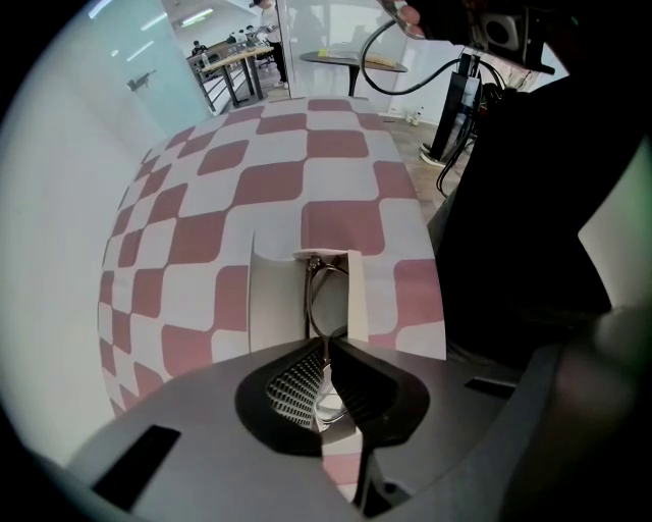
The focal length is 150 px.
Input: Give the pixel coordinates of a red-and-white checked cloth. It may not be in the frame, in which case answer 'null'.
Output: (x=256, y=183)
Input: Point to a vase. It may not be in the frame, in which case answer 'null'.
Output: null
